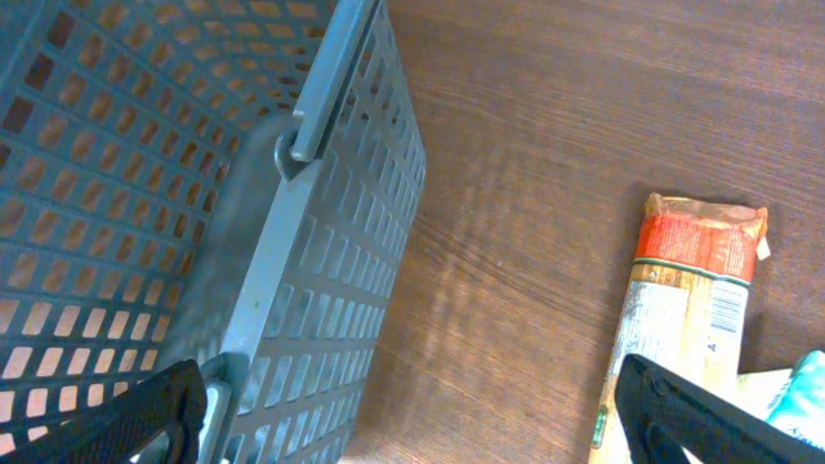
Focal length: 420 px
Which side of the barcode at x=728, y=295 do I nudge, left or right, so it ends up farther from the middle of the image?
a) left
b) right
a
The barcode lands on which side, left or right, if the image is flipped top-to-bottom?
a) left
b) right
b
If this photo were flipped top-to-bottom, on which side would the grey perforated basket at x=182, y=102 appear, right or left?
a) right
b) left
b
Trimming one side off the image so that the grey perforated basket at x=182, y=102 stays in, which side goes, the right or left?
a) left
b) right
b
